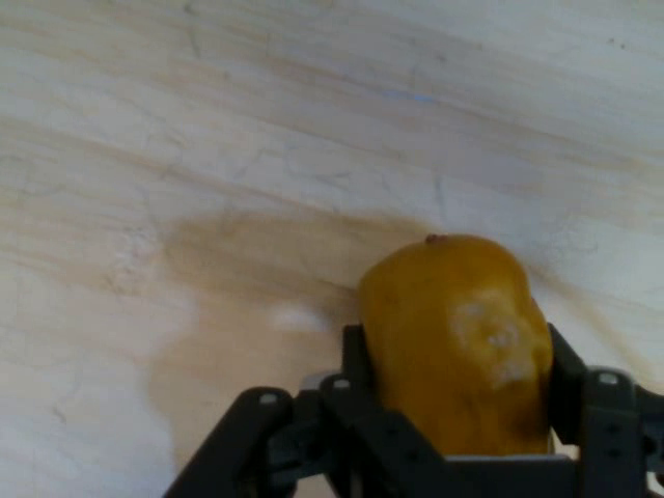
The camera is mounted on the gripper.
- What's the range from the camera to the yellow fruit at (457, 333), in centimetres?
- Estimated at 15.3 centimetres.
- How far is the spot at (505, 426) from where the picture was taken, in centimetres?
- Estimated at 14.8 centimetres.
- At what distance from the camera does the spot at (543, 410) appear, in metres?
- Roughly 0.153 metres.
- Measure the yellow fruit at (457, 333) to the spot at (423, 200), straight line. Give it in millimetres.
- Estimated: 83 millimetres.
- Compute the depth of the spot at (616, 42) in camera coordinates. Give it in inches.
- That's 9.1 inches.
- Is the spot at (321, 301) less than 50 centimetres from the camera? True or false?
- True.
